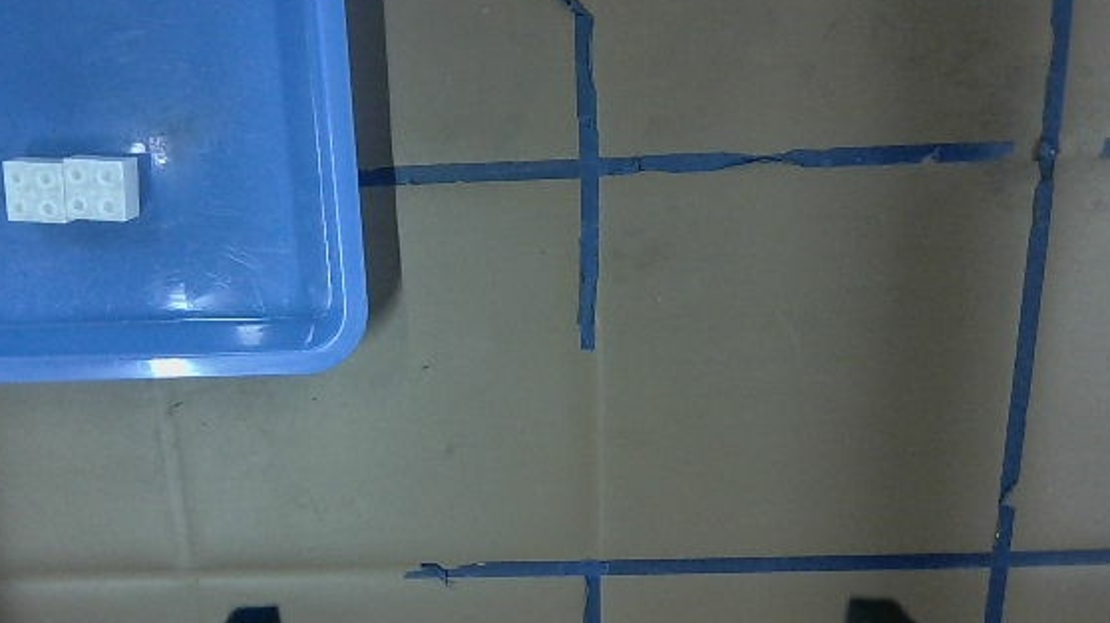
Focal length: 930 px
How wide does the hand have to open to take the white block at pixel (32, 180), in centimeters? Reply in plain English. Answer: The white block at pixel (32, 180) has a width of 3.2 centimeters.
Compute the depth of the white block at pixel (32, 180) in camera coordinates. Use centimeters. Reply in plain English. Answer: The camera is separated from the white block at pixel (32, 180) by 48.6 centimeters.
